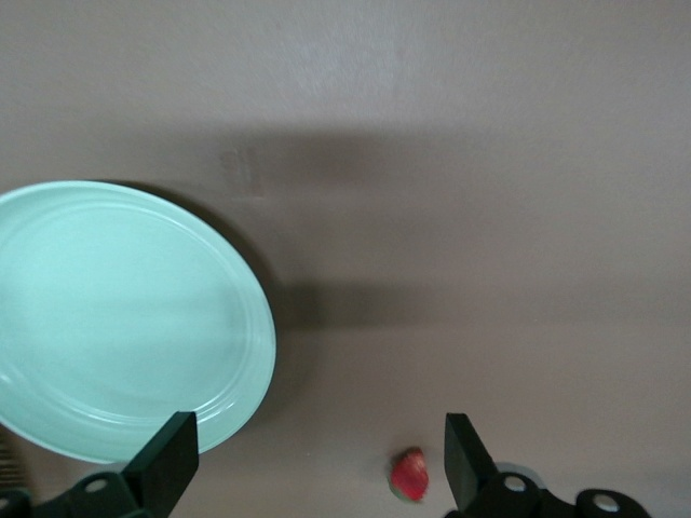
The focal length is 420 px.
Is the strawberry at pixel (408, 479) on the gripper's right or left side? right
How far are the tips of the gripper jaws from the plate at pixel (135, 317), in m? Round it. 0.17 m
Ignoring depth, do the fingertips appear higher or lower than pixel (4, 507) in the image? higher
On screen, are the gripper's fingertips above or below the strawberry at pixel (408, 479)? above
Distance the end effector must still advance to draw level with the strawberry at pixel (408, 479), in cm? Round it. 14 cm
